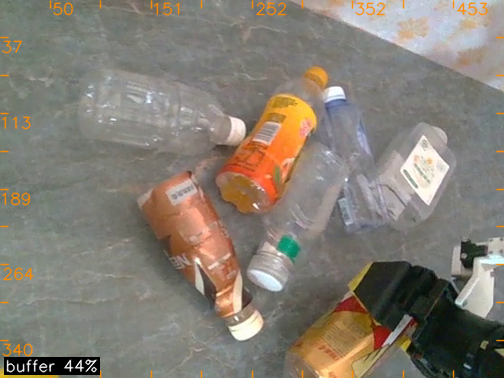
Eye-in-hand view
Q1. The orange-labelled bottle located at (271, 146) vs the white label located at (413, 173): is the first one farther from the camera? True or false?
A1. false

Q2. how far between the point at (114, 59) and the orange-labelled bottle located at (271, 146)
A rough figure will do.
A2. 18cm

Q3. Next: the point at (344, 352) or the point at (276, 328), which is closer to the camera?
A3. the point at (344, 352)

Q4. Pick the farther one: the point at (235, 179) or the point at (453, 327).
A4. the point at (235, 179)

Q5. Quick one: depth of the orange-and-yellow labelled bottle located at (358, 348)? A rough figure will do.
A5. 37cm

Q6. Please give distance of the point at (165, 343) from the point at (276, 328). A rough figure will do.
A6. 12cm

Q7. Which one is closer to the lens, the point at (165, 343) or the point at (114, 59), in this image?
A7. the point at (165, 343)

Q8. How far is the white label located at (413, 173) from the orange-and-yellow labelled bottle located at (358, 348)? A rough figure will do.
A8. 26cm

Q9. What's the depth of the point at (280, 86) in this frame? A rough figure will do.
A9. 50cm

